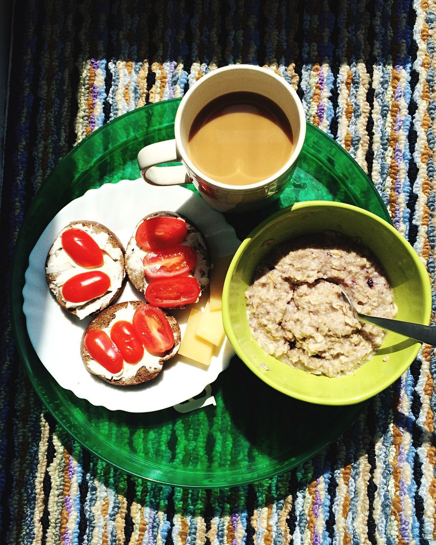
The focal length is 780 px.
the round bread slice at 128,369 width (real): 72 millimeters.
width of the green plastic bowl at 395,271: 158 millimeters.
the green serving tray at 237,393 width: 330 millimeters.
the white scalloped plate at 68,328 est. width: 190 millimeters.
lens-to-round bread slice at 128,369 distance: 644 millimeters.
breadth of the white coffee mug at 184,126: 100 millimeters.
